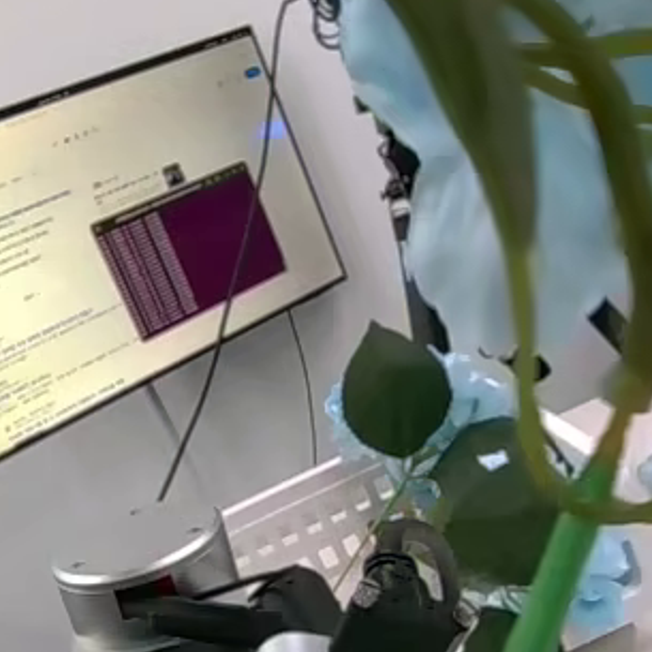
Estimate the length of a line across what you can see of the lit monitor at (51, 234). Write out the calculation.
Real span ≈ 63.4 cm
Opposite edges: (9, 108), (108, 402)
Apparent span = √((108 - 9)² + (402 - 108)²) = 310 px
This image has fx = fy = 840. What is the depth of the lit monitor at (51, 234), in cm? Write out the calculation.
Depth = focal length × real span / apparent span = 840 × 63.4 / 310 = 171.8 cm
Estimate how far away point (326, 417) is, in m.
2.281
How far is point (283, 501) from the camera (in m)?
0.775
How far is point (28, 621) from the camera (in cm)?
245.4
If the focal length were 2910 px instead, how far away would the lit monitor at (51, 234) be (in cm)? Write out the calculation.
Depth = focal length × real span / apparent span = 2910 × 63.4 / 310 = 595.1 cm
